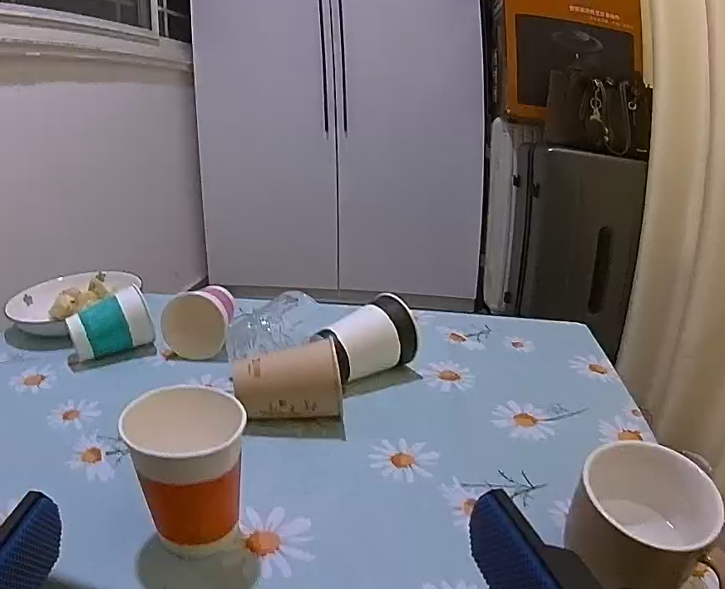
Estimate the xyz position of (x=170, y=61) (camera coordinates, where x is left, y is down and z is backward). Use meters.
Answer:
(0.606, -0.812, -1.518)

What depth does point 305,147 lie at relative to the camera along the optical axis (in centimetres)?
172.1

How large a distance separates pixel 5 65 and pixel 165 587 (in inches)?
42.23

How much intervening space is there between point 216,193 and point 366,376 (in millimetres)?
1476

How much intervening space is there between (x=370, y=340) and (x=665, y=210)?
1011 millimetres

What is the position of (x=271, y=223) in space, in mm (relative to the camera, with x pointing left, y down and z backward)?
(323, -260, -1820)

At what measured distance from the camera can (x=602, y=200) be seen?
46.16 inches

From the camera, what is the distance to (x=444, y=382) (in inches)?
20.02

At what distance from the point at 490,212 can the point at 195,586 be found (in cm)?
162.6

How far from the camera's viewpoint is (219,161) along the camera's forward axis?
1.764 m

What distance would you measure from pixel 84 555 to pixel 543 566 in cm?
29.9

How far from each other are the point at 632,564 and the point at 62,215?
125.3 centimetres

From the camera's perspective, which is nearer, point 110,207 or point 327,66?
point 110,207

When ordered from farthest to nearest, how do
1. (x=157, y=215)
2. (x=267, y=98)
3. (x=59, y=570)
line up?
(x=267, y=98) > (x=157, y=215) > (x=59, y=570)

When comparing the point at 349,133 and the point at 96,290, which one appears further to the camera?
the point at 349,133

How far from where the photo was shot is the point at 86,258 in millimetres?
1179

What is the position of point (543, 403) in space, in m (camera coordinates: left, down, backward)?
(-0.181, 0.100, -0.473)

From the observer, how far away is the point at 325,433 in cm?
41.8

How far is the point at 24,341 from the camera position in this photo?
22.21 inches

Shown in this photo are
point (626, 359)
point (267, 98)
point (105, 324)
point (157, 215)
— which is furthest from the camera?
point (267, 98)

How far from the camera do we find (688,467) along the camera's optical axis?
0.269m

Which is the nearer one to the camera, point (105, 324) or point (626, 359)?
point (105, 324)

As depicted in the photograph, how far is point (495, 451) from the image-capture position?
1.314 feet
